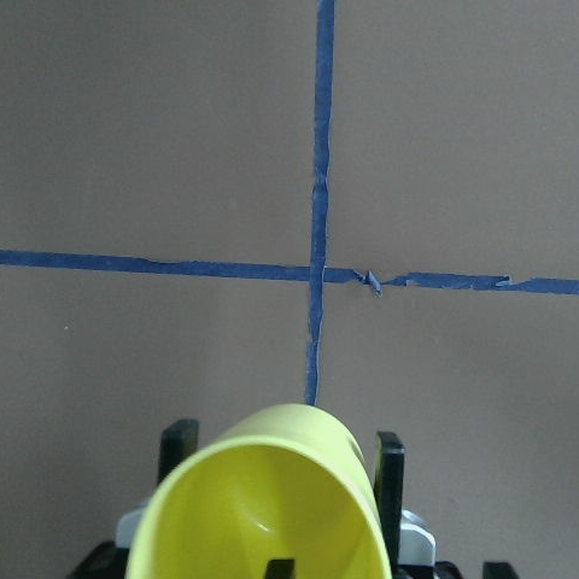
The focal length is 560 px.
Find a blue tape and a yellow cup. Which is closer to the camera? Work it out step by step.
Blue tape: pixel (325, 39), depth: about 32.6 cm
Yellow cup: pixel (279, 489), depth: about 21.2 cm
Depths: 21.2 < 32.6
Closer to the camera: yellow cup
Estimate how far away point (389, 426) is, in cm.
39.1
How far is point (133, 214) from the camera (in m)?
0.353
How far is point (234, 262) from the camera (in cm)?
36.1
